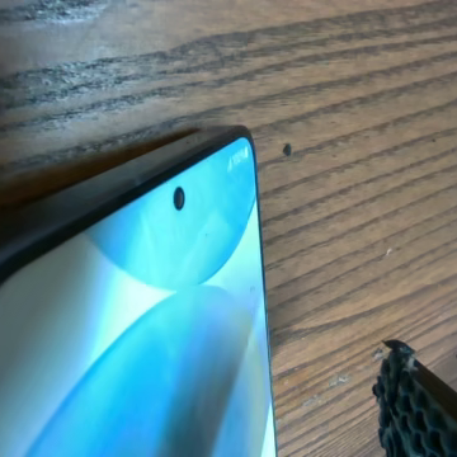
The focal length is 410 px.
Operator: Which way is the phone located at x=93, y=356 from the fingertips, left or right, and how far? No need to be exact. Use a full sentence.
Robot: Relative to the jaws, the side-to-side position of the phone located at x=93, y=356 is 2 centimeters left.
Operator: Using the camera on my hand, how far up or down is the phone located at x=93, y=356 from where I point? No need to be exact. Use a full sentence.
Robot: In the gripper frame, the vertical correction needed to align with the phone located at x=93, y=356 is 3 centimeters up.
